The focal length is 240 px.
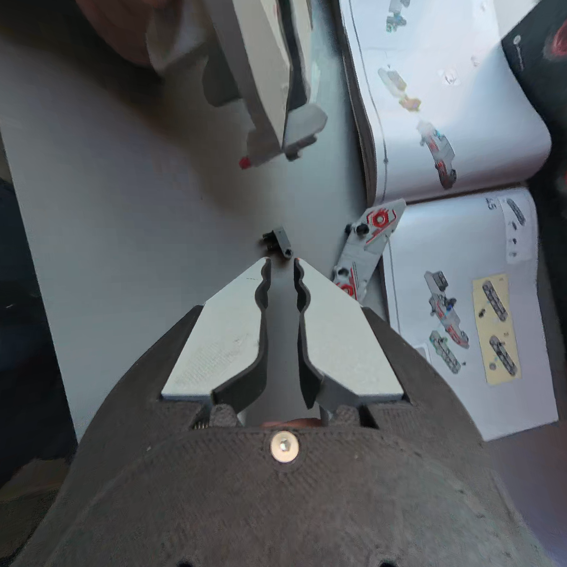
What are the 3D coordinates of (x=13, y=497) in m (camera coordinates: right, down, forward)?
(-0.976, 0.774, 0.859)

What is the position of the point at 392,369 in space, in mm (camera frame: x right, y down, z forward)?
(33, 26, 71)

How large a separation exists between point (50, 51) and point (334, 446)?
0.271 m

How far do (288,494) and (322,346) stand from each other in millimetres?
41

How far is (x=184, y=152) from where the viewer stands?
0.546 feet

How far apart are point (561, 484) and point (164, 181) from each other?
15.52 inches

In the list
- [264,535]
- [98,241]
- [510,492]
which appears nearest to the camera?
[264,535]

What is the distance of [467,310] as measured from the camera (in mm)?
186

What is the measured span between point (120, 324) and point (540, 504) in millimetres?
360

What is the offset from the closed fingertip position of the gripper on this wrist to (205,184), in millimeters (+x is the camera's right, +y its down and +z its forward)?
(-55, -56, 16)

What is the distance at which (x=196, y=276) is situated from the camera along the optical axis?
0.169 m

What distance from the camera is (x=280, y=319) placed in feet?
0.574

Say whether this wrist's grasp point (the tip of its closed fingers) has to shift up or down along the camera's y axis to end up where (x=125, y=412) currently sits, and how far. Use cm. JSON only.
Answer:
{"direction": "down", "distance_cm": 4.6}

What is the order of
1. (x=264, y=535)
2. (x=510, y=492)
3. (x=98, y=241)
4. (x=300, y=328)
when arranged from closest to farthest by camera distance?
(x=264, y=535) < (x=300, y=328) < (x=98, y=241) < (x=510, y=492)

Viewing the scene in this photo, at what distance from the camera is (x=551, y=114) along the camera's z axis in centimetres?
16.6

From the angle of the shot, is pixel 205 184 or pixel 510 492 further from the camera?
pixel 510 492

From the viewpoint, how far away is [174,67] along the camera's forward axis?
0.100 metres

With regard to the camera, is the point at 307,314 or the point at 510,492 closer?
the point at 307,314

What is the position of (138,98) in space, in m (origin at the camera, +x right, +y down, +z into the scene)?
(-0.099, -0.127, 0.163)

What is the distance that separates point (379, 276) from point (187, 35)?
0.169 m

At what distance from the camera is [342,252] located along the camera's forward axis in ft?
0.585

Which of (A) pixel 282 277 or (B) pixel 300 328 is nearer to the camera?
(B) pixel 300 328

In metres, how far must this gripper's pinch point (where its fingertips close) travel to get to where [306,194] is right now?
0.059

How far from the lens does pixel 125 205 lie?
163 millimetres

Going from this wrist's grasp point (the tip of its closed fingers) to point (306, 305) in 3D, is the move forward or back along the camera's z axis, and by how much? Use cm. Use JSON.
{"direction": "back", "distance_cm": 5.0}

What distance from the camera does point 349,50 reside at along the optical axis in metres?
0.167

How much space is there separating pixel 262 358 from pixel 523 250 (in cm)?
22.7
